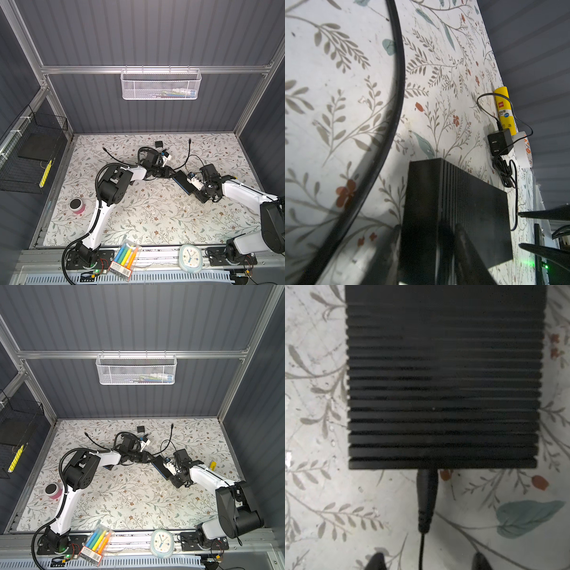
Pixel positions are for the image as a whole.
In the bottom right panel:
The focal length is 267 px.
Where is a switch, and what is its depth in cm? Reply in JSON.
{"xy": [445, 308], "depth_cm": 8.6}
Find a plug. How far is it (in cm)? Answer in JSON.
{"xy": [428, 497], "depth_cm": 10.7}
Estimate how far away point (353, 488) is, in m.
0.119
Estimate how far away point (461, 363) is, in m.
0.089
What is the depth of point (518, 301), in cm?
8.7
